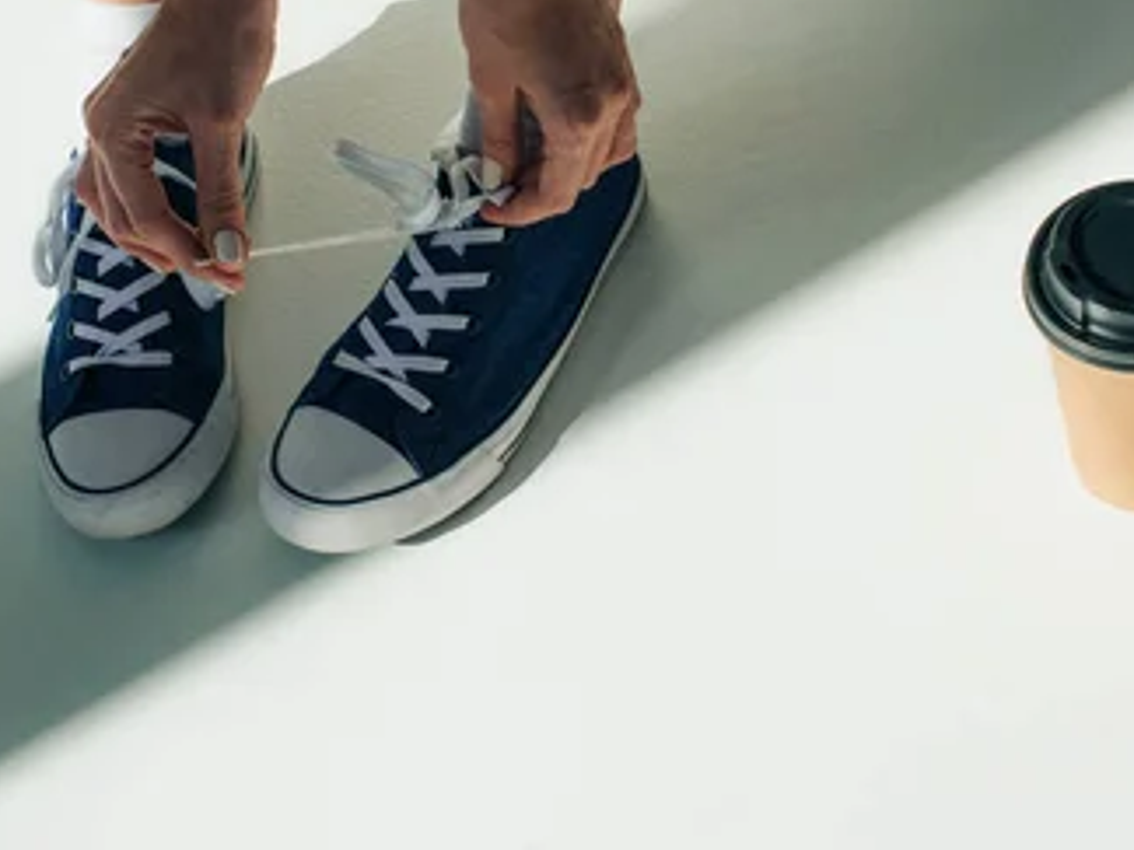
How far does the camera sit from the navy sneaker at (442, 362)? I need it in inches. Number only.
64.4
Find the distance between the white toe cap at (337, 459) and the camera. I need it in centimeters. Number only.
160.6
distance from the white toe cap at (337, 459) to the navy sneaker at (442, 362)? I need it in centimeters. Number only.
6.5
